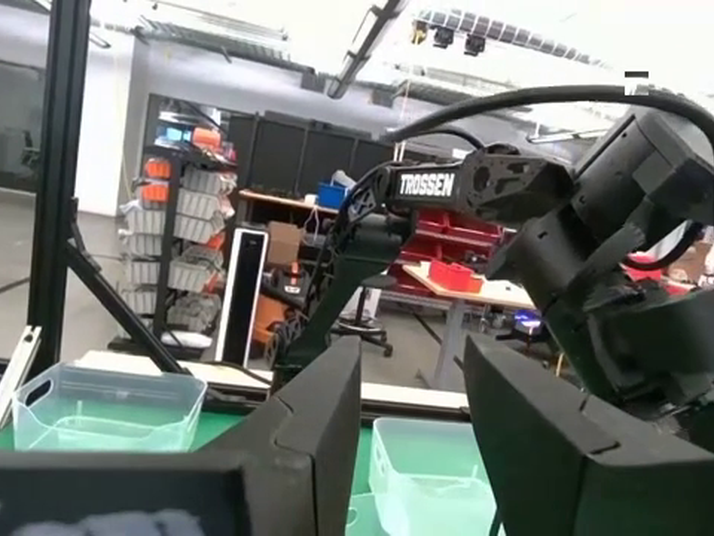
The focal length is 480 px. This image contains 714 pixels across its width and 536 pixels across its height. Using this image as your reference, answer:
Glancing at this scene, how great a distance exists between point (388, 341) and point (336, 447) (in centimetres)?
368.1

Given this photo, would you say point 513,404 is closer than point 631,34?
Yes

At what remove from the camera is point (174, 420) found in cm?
65.2

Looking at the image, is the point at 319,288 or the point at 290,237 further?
the point at 290,237

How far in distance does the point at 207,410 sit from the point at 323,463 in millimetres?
712

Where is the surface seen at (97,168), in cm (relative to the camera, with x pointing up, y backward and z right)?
(90.3, -442.6, -236.8)

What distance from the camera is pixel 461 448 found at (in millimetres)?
678

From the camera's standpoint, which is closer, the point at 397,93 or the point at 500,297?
the point at 500,297

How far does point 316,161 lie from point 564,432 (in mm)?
3946

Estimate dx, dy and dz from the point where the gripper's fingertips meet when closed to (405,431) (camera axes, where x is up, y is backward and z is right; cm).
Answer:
(-20.2, -54.3, 5.4)

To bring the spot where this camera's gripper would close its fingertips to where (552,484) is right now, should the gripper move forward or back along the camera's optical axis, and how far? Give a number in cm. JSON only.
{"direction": "back", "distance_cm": 4.3}

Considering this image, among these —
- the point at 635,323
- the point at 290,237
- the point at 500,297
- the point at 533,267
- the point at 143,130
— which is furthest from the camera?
the point at 143,130

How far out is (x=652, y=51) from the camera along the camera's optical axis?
3670 mm

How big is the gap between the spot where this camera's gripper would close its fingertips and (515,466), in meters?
0.036

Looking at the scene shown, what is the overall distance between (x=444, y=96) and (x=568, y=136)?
4.405ft

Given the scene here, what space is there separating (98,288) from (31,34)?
4.851m

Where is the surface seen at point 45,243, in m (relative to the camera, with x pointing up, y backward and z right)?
(0.032, -0.629, -0.404)

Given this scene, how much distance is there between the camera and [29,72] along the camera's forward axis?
4303mm

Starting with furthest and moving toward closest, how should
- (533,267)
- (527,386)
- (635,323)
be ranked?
(533,267) → (635,323) → (527,386)

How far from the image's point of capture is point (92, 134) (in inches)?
172.65

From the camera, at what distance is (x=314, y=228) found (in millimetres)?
3755

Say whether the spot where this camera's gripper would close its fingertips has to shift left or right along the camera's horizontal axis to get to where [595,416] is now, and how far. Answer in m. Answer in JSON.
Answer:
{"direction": "right", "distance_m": 0.021}

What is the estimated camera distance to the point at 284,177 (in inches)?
152.18

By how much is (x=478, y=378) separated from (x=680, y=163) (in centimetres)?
20.4

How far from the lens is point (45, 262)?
63.4 centimetres

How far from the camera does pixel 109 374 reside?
2.212 feet

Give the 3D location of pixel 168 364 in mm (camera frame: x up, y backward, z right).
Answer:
(-137, -689, -268)
